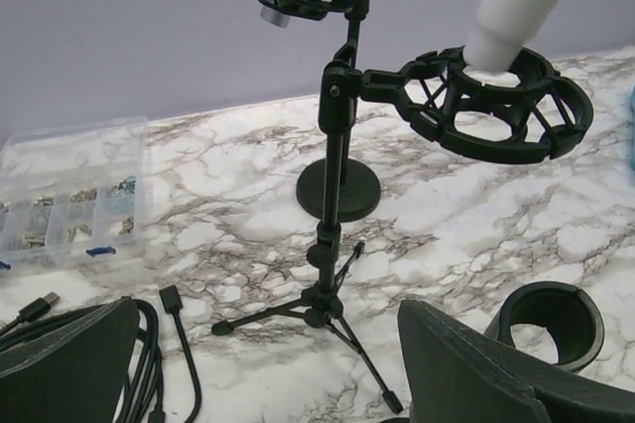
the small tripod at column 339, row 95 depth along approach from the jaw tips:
15 cm
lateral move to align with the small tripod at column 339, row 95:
right: 3 cm
